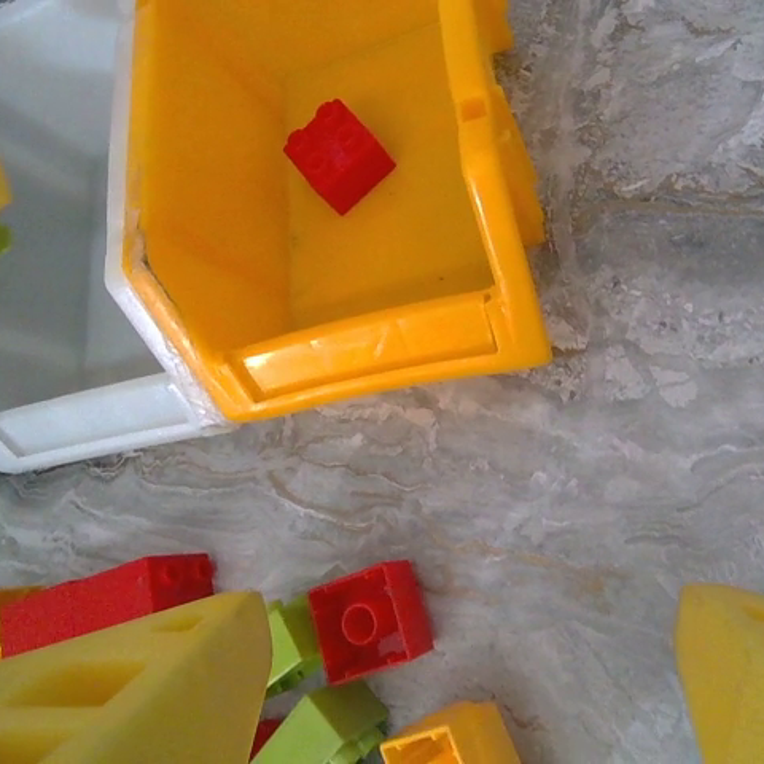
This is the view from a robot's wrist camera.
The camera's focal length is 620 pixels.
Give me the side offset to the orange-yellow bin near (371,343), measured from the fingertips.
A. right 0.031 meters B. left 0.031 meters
B. left 0.031 meters
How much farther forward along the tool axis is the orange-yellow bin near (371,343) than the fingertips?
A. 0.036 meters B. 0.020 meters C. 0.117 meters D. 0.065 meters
C. 0.117 meters
